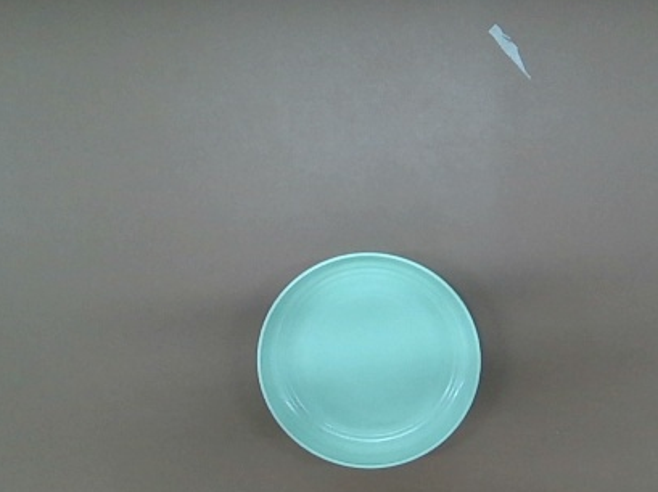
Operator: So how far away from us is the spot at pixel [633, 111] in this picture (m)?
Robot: approx. 0.535 m
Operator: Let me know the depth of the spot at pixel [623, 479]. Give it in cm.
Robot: approx. 55.8 cm
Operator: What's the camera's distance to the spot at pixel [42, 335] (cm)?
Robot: approx. 59.7 cm
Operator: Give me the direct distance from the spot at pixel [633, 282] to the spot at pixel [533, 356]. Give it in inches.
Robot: approx. 4.4 in
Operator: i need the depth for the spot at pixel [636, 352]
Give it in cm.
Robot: approx. 54.9 cm
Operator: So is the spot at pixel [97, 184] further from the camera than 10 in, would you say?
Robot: yes
